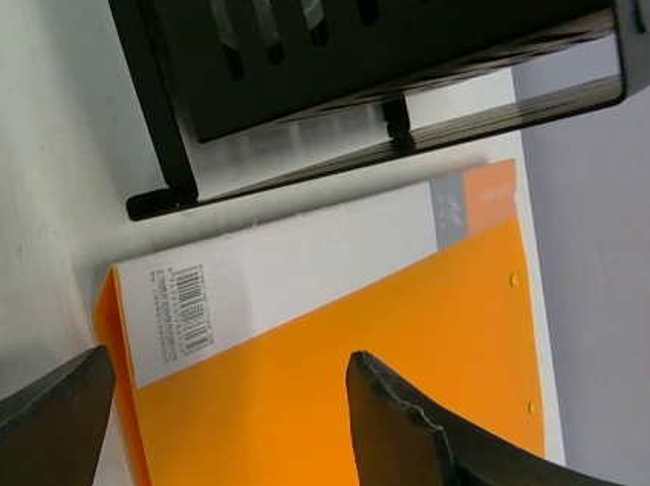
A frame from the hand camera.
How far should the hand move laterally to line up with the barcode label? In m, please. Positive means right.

-0.015

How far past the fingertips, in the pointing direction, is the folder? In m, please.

0.031

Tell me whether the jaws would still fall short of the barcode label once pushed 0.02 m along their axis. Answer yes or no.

Yes.

